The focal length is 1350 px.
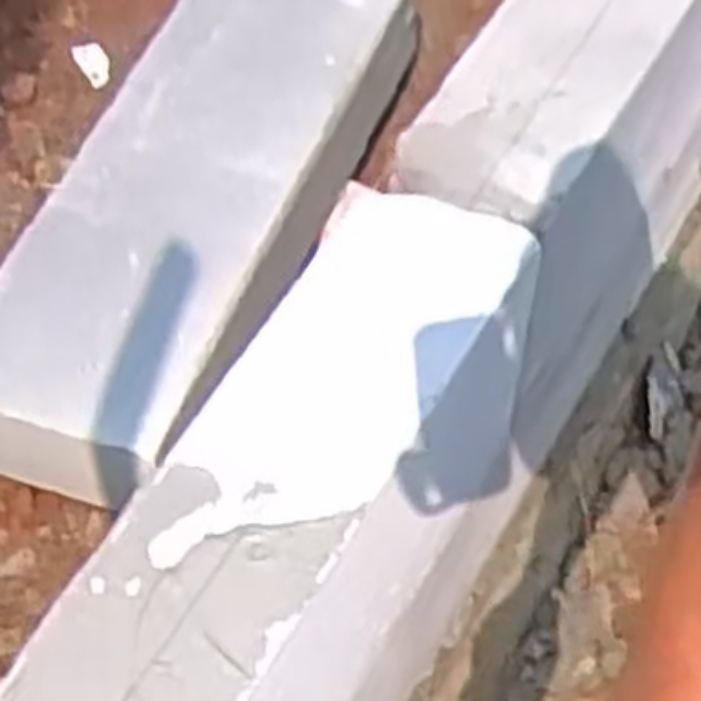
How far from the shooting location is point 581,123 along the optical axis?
78.1 cm

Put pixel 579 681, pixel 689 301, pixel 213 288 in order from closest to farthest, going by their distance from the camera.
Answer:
pixel 213 288, pixel 579 681, pixel 689 301

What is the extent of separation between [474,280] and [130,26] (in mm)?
803

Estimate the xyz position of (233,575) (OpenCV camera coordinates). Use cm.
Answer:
(-5.4, 10.3, 61.0)

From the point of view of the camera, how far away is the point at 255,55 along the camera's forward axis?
4.026 feet

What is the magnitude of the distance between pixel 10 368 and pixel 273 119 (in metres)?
0.329

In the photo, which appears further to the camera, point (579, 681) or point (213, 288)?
point (579, 681)

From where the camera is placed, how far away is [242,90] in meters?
1.196

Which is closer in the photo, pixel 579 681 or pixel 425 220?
pixel 425 220

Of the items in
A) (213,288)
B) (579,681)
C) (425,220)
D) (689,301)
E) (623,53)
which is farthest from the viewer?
(689,301)

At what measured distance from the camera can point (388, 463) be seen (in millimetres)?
652

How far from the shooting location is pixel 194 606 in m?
0.600

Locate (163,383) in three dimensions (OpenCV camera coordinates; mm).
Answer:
(-142, 26, 1021)

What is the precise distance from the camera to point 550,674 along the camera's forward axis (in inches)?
47.42

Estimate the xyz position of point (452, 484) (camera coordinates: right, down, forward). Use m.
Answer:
(0.059, 0.078, 0.781)

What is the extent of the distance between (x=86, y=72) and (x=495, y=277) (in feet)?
2.514

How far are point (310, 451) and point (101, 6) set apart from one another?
2.908 feet

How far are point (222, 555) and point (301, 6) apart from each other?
2.492 feet

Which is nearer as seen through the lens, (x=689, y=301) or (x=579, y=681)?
(x=579, y=681)

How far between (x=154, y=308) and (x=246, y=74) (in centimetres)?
25.7

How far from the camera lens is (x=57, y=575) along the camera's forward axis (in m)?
1.055

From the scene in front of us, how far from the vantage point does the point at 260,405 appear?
67.3 centimetres

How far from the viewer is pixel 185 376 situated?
102.8 centimetres
